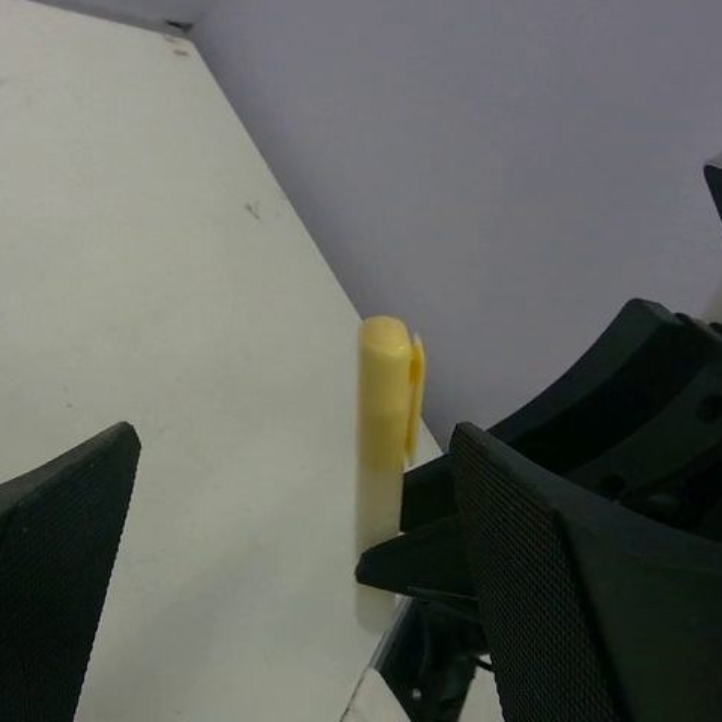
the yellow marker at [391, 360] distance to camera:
154mm
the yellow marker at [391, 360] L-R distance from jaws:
27mm to the right
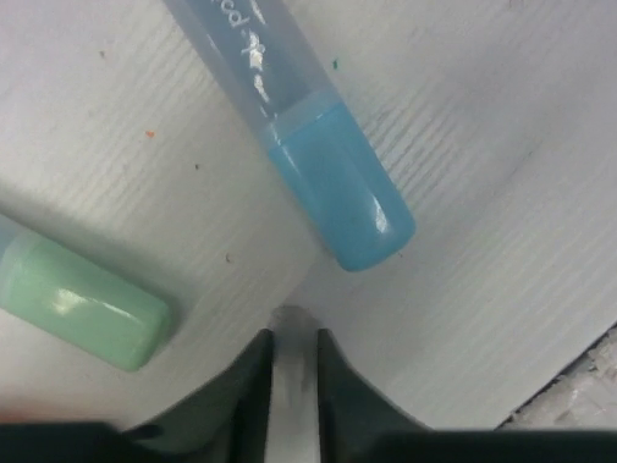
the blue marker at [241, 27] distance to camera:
107mm
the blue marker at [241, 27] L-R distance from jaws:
8mm to the left
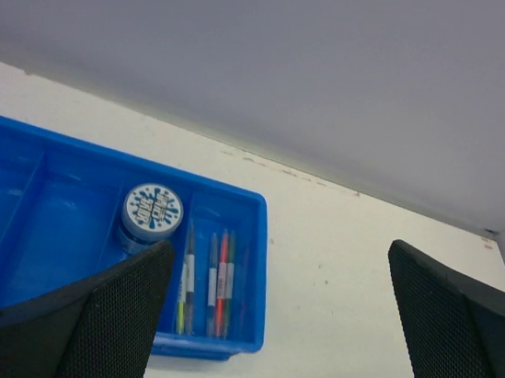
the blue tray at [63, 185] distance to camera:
425mm
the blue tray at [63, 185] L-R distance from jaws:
269mm to the left
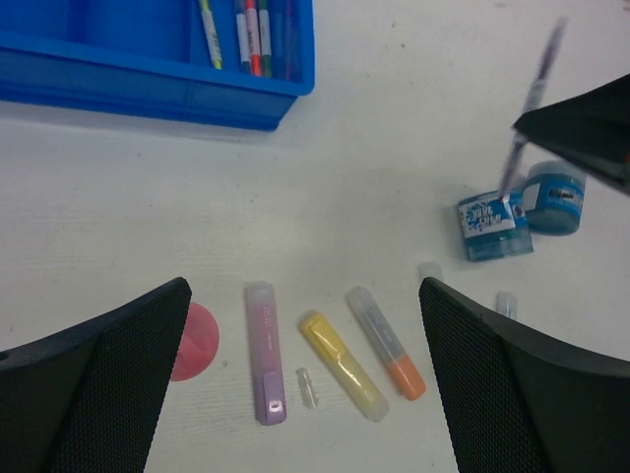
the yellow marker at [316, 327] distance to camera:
341mm
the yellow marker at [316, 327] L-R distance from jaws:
5mm to the right
